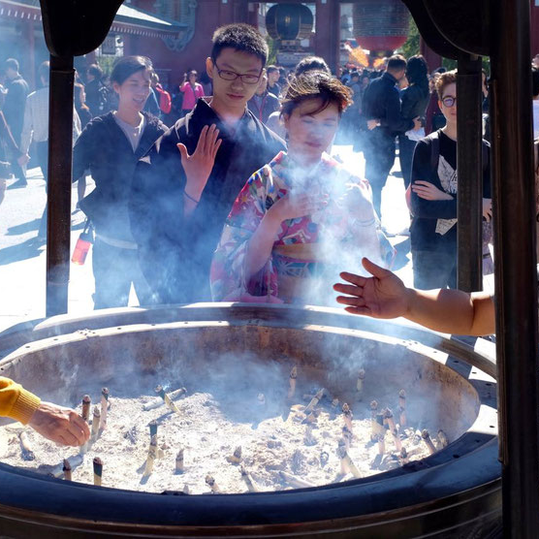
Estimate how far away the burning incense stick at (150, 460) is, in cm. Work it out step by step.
Opposite edges: (155, 438), (145, 482)
True size: about 11.6 cm
Size in the image = sqrt((155 - 145)^2 + (482 - 438)^2) = 45 px
Focal length: about 830 px
Distance from the camera = focal length * true size / size in the image = 830 * 11.6 / 45 = 214.0 cm
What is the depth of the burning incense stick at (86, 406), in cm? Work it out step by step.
Opposite edges: (86, 394), (85, 420)
True size: about 7.3 cm
Size in the image = sqrt((86 - 85)^2 + (420 - 394)^2) = 26 px
Distance from the camera = focal length * true size / size in the image = 830 * 7.3 / 26 = 233.0 cm
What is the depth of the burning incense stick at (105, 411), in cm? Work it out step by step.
Opposite edges: (105, 387), (104, 428)
True size: about 11.9 cm
Size in the image = sqrt((105 - 104)^2 + (428 - 387)^2) = 41 px
Distance from the camera = focal length * true size / size in the image = 830 * 11.9 / 41 = 240.9 cm
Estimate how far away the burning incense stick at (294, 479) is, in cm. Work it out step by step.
Opposite edges: (279, 472), (311, 487)
True size: about 8.8 cm
Size in the image = sqrt((311 - 279)^2 + (487 - 472)^2) = 35 px
Distance from the camera = focal length * true size / size in the image = 830 * 8.8 / 35 = 208.7 cm
